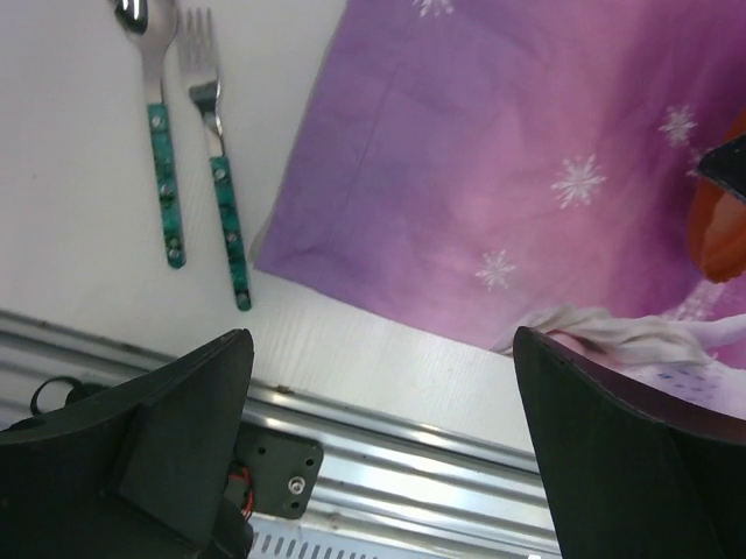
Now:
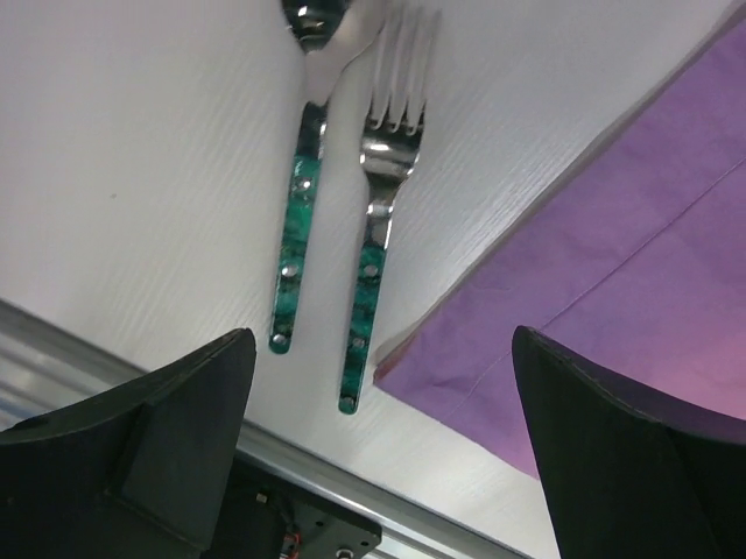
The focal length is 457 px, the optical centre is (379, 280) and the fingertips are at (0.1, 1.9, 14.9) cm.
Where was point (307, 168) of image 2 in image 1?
[157, 110]
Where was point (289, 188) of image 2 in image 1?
[150, 128]
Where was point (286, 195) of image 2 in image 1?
[149, 133]
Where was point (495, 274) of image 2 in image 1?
[302, 151]
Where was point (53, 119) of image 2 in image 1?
out of view
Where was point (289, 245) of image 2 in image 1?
[161, 169]
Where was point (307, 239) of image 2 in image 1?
[171, 161]
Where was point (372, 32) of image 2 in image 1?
[173, 23]
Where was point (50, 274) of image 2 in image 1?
out of view
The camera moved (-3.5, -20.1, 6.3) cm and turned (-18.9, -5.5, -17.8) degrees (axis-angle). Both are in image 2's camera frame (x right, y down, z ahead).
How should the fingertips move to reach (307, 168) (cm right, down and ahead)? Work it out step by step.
Match in image 1: (157, 110)
Lens distortion: small
Without the rotation = (157, 110) rotated by (18.9, 5.5, 17.8) degrees = (264, -151)
Disparity in y = -151 − 168 = -319 px
Pixels from centre = -151 − 280 = -431 px
Depth = (focal length × move down − pixels from centre × move ahead) ÷ disparity = (457 × (-20.1) − (-431) × 6.3) ÷ (-319) = (-9185.7 − (-2715.3)) ÷ (-319) = -6470.4 ÷ (-319) = 20.3 cm
Right of the camera = (x − centre x) × depth ÷ focal length = (307 − 379) × 20.3 ÷ 457 = -3.2 cm
Down from the camera = (y − centre y) × depth ÷ focal length = (168 − 280) × 20.3 ÷ 457 = -5.0 cm
Offset = (right, down, depth) − fingertips = (-3.2, -5.0, 20.3) − (0.1, 1.9, 14.9) = (-3.3, -6.9, 5.4) cm
Between the fingers? no
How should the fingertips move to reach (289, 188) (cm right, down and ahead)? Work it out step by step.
Match in image 1: (150, 128)
Lens distortion: small
Without the rotation = (150, 128) rotated by (18.9, 5.5, 17.8) degrees = (252, -128)
Disparity in y = -128 − 188 = -316 px
Pixels from centre = -128 − 280 = -408 px
Depth = (focal length × move down − pixels from centre × move ahead) ÷ disparity = (457 × (-20.1) − (-408) × 6.3) ÷ (-316) = (-9185.7 − (-2570.4)) ÷ (-316) = -6615.3 ÷ (-316) = 20.9 cm
Right of the camera = (x − centre x) × depth ÷ focal length = (289 − 379) × 20.9 ÷ 457 = -4.1 cm
Down from the camera = (y − centre y) × depth ÷ focal length = (188 − 280) × 20.9 ÷ 457 = -4.2 cm
Offset = (right, down, depth) − fingertips = (-4.1, -4.2, 20.9) − (0.1, 1.9, 14.9) = (-4.2, -6.1, 6.0) cm
Between the fingers? no
